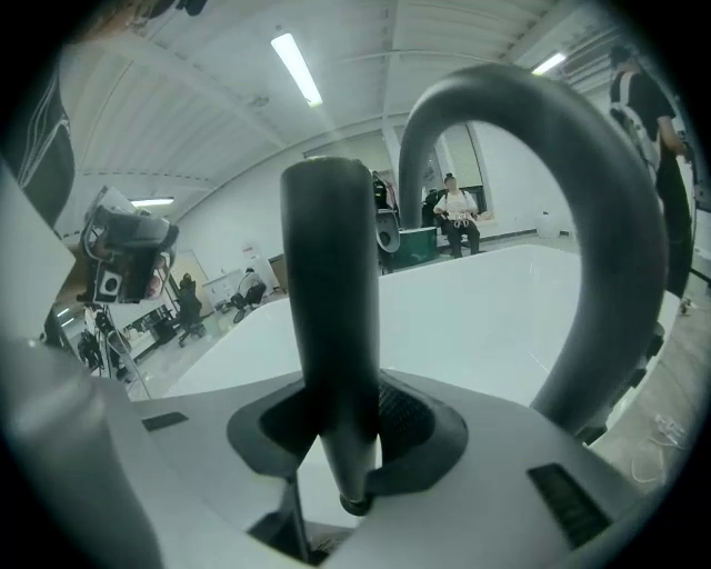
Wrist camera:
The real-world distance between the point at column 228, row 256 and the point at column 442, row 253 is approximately 4.3 metres.
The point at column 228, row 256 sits 3.1 metres from the camera.
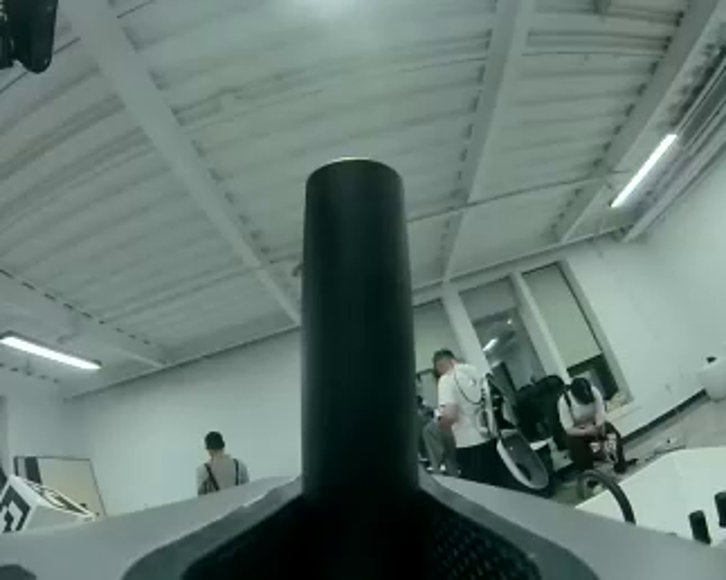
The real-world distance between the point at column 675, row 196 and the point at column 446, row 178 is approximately 3.0 metres.
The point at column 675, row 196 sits 3.0 metres from the camera.
